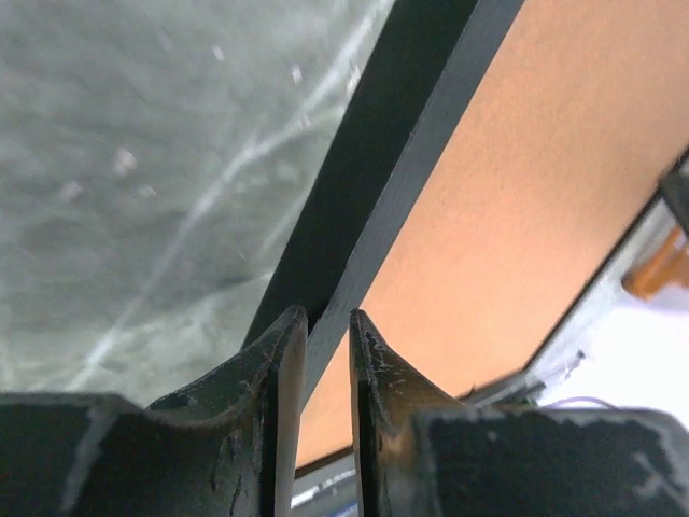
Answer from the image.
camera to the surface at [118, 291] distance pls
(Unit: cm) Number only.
12.8
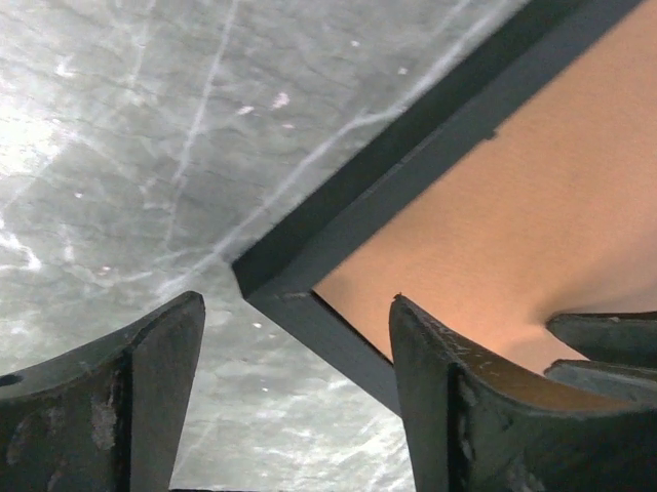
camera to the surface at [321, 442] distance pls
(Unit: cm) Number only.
27.2
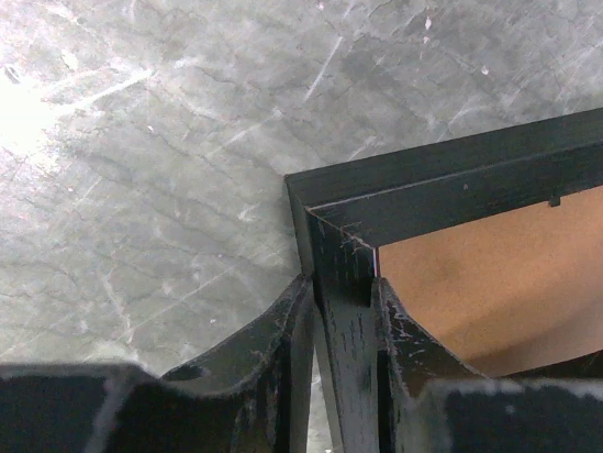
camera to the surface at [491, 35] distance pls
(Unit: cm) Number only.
14.4
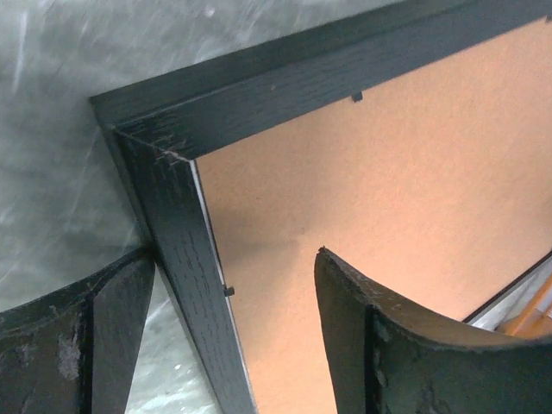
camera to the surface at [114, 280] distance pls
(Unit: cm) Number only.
10.1
